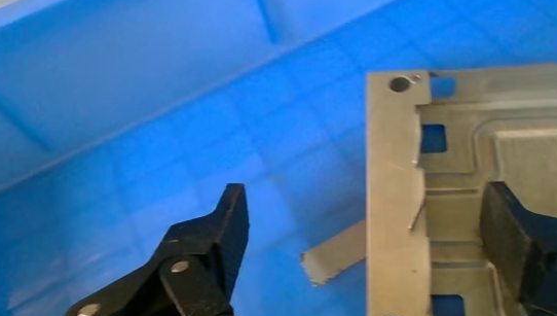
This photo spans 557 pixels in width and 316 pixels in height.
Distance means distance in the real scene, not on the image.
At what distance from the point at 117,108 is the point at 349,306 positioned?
189 mm

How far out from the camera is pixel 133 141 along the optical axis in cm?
29.8

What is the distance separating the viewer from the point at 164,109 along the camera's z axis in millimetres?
307

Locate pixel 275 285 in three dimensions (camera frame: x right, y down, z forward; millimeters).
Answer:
(-1, 62, 216)

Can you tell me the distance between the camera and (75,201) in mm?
281

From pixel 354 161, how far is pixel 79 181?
168 millimetres

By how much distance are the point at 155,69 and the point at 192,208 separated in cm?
9.0

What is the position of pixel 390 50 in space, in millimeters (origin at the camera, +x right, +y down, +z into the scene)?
(74, -70, 290)

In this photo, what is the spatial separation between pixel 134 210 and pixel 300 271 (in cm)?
10.7

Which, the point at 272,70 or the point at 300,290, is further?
the point at 272,70

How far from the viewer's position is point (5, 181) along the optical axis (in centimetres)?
30.1

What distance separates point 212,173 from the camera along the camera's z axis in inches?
10.50

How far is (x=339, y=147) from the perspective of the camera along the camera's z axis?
0.26 metres

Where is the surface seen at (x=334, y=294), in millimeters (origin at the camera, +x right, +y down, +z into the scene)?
(27, 64, 207)

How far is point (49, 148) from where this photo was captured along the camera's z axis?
11.67 inches

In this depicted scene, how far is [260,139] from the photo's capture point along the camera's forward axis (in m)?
0.27

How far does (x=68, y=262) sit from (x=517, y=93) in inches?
10.19

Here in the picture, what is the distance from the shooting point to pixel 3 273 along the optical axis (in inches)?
10.36

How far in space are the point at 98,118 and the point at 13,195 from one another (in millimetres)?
70
